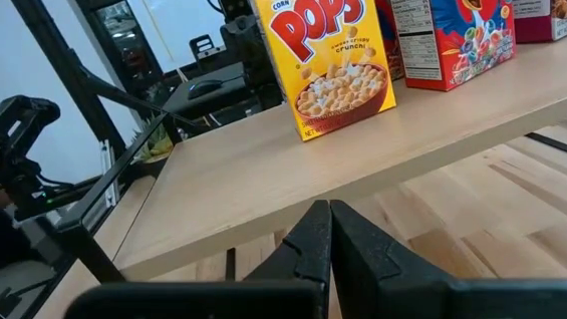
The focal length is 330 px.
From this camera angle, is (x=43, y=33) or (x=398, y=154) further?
(x=43, y=33)

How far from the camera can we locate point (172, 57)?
311.9 centimetres

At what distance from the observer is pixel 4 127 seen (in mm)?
742

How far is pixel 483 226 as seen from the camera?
293 mm

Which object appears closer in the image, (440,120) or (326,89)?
(440,120)

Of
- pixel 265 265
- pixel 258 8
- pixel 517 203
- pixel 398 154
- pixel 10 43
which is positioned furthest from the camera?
pixel 10 43

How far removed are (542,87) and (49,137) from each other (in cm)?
301.2

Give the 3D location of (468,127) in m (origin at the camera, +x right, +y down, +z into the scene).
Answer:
(0.100, -0.017, 0.169)

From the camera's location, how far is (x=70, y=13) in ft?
10.467

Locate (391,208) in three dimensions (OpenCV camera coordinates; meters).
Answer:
(0.122, 0.055, 0.360)

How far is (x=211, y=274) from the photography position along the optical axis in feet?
1.210

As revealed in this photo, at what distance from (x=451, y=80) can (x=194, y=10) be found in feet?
10.362

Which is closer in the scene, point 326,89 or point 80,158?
point 326,89

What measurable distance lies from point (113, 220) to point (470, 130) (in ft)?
1.938

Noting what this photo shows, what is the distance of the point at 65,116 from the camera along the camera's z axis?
2.623 metres

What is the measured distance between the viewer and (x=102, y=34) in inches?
132.16

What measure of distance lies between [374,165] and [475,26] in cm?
13.2

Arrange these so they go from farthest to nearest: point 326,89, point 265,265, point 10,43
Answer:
point 10,43 > point 326,89 > point 265,265

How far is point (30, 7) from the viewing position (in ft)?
2.001

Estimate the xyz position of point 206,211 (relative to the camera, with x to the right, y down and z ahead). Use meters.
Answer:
(-0.044, 0.030, 0.190)

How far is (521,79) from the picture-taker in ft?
0.651

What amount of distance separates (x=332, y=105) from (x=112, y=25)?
377.5 centimetres
